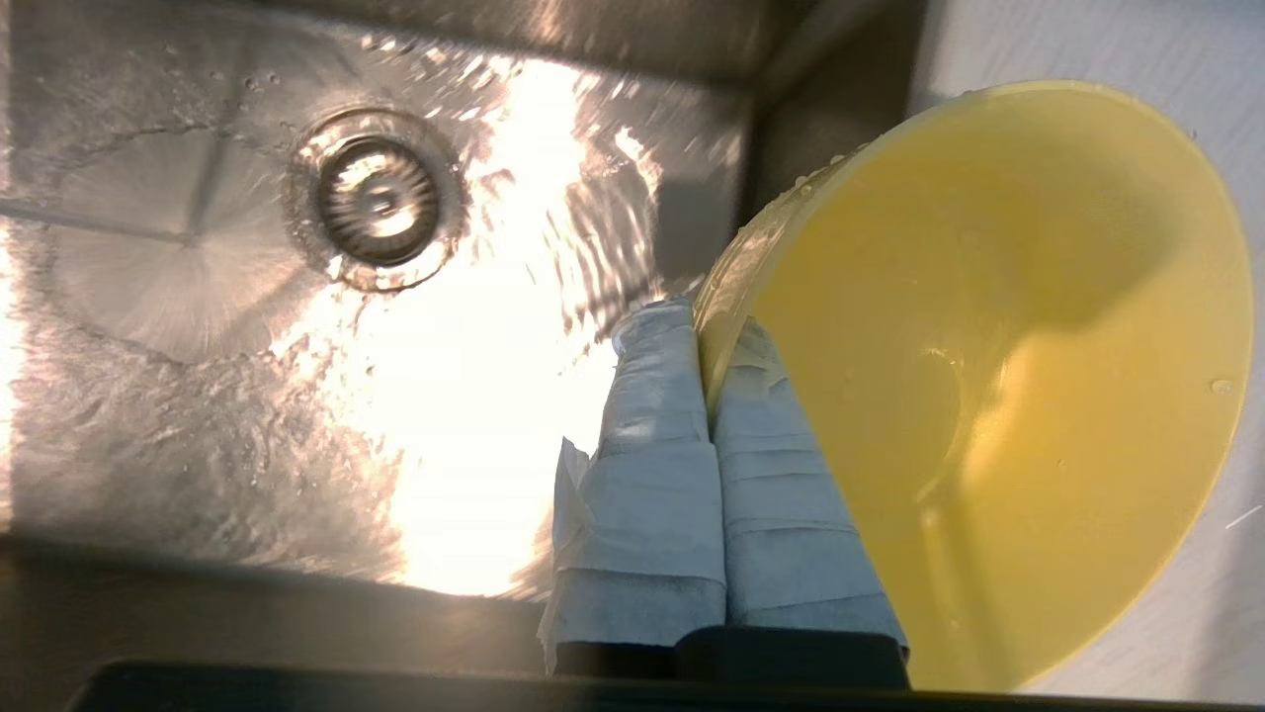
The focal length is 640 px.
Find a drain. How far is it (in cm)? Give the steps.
Pixel: (376, 206)
Opposite edges: (375, 110), (375, 289)
Size in the image = 289 - 110 = 179 px
Actual size: about 12.3 cm
Distance from the camera = focal length * actual size / size in the image = 640 * 12.3 / 179 = 44.0 cm
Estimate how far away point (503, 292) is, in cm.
45.2
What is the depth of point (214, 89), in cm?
42.5
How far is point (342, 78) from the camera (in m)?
0.431
